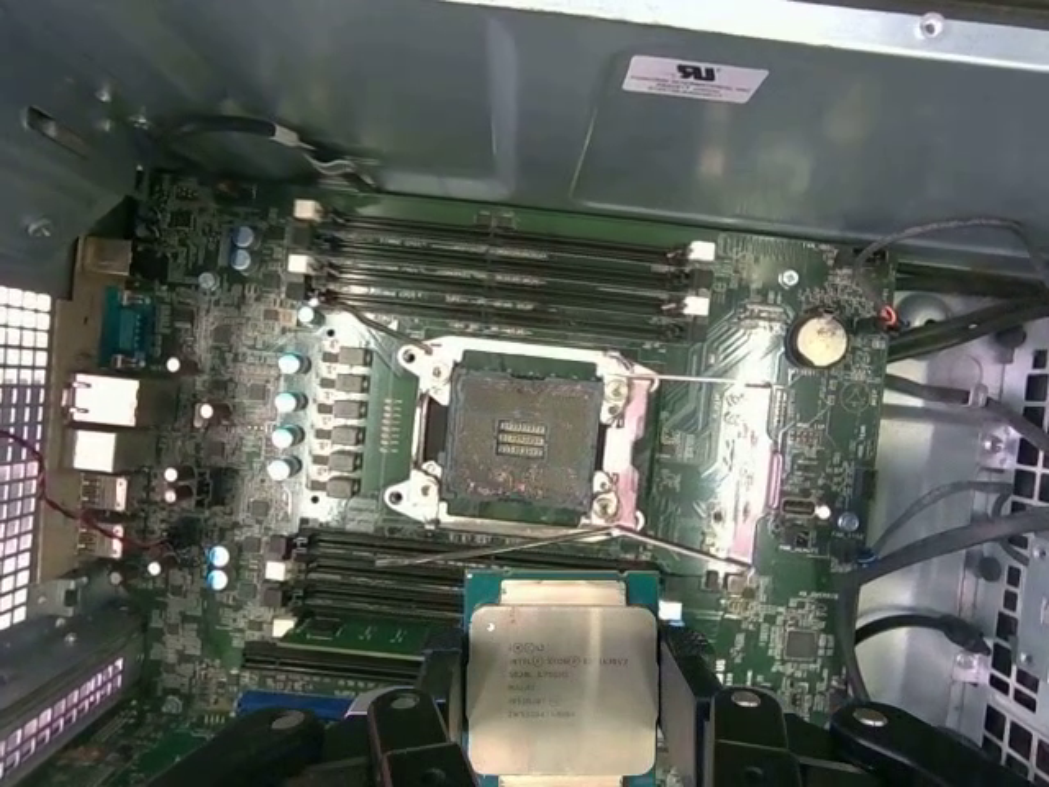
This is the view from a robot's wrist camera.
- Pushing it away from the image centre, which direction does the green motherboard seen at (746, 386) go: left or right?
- right
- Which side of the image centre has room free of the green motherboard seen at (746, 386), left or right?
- left
